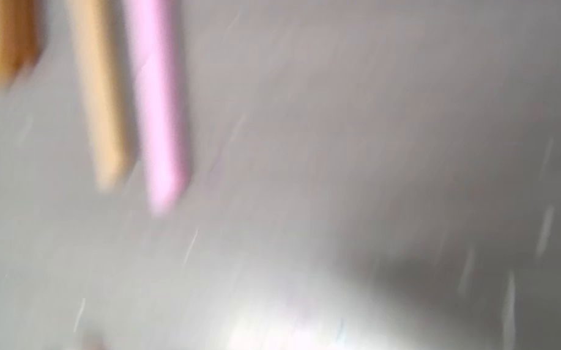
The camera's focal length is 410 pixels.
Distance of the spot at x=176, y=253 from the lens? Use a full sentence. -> From the look of it, the spot at x=176, y=253 is 16 cm from the camera.
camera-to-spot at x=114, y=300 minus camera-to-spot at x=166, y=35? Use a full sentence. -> The depth gap between the spot at x=166, y=35 and the farther spot at x=114, y=300 is 3 cm.
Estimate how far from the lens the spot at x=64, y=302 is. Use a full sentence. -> In this image, the depth of the spot at x=64, y=302 is roughly 19 cm.
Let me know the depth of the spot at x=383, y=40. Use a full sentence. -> The spot at x=383, y=40 has a depth from the camera of 12 cm.
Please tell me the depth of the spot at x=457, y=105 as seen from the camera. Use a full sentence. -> From the viewpoint of this photo, the spot at x=457, y=105 is 11 cm away.
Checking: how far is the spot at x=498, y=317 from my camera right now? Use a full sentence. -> The spot at x=498, y=317 is at a depth of 11 cm.
